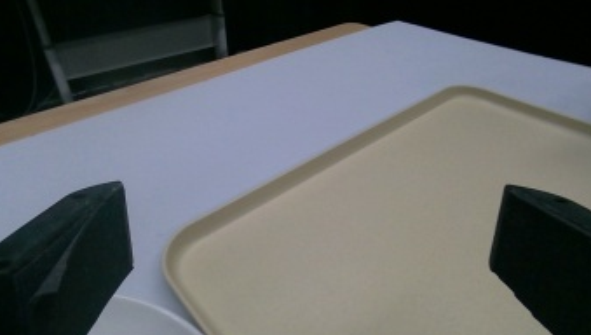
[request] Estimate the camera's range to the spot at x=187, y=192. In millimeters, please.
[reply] About 291 mm.
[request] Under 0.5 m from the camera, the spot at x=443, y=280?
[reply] Yes
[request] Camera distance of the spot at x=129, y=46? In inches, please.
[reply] Looks like 62.1 in.
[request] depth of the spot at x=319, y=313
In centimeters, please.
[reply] It's 20.8 cm away.
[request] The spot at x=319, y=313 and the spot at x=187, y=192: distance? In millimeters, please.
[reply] Looks like 142 mm.
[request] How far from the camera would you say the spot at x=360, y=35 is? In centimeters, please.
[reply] Around 63.3 cm.
